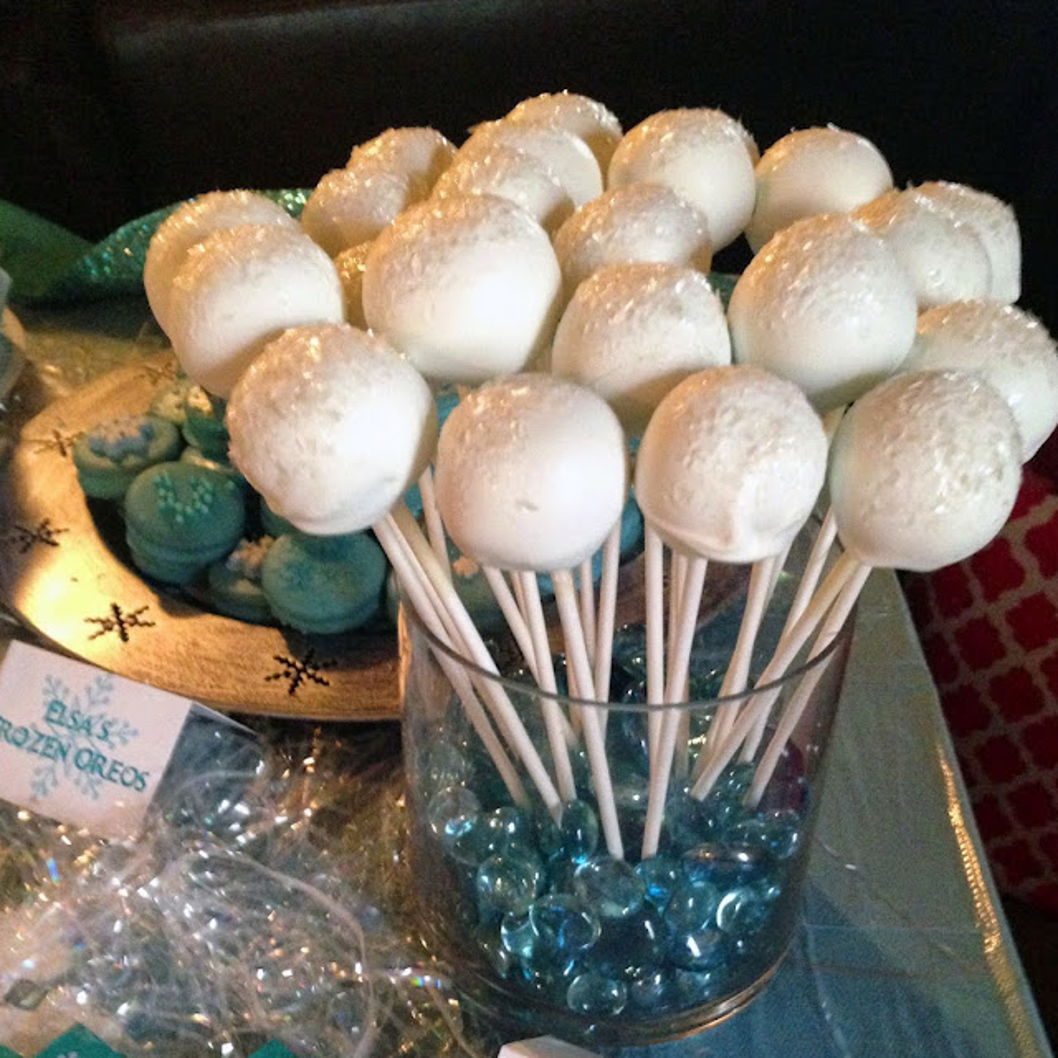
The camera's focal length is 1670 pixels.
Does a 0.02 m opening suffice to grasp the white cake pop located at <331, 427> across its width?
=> No
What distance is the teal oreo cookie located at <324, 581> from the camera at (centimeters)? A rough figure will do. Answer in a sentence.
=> From the viewpoint of this photo, the teal oreo cookie located at <324, 581> is 56 cm away.
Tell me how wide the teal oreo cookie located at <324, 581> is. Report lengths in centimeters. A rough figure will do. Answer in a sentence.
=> The teal oreo cookie located at <324, 581> is approximately 4 cm in width.
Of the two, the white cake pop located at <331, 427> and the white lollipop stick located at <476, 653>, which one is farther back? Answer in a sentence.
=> Of the white cake pop located at <331, 427> and the white lollipop stick located at <476, 653>, the camera is farther from the white lollipop stick.
